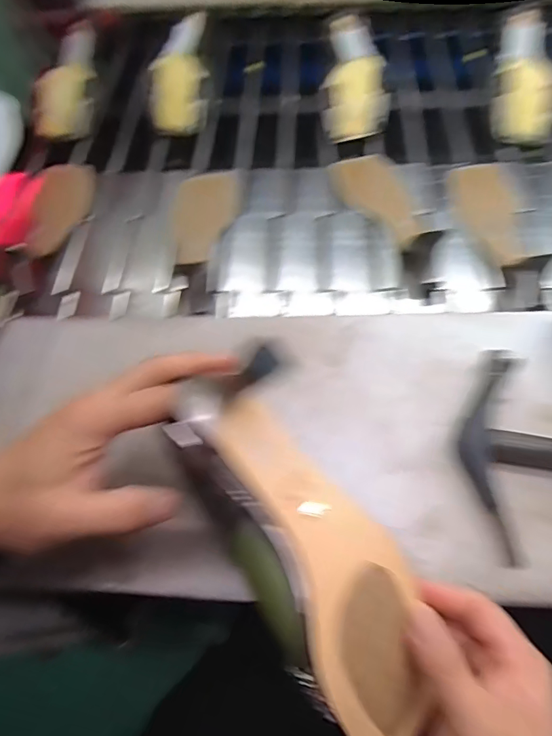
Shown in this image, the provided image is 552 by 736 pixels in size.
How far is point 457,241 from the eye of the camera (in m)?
0.54

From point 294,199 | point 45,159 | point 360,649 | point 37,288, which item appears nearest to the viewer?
point 360,649

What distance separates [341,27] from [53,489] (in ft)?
2.61

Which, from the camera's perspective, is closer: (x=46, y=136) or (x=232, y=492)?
(x=232, y=492)

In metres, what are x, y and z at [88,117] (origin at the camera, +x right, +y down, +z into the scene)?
(-0.291, -0.388, 0.676)

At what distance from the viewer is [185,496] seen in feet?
0.92

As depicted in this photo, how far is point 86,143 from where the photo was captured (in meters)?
0.68

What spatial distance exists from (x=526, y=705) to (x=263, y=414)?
0.672 ft

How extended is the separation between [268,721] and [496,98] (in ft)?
2.69

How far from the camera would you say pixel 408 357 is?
0.40 m

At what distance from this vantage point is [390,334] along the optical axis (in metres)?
0.42

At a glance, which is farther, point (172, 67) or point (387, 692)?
point (172, 67)

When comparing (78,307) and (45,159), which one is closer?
(78,307)

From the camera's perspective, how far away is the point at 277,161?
2.109 ft

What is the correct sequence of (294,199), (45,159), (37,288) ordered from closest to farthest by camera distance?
(37,288) < (294,199) < (45,159)

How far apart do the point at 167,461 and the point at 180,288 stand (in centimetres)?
30.5

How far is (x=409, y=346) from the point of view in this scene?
40.9cm

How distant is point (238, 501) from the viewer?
10.52 inches

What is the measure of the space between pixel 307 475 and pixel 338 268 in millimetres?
339

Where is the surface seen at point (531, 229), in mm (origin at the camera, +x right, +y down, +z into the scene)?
(321, -174, 549)

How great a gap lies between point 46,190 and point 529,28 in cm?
75.5

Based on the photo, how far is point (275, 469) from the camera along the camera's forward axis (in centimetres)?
25.2

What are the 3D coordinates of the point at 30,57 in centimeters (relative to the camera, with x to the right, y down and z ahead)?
(-37.0, -46.8, 65.7)
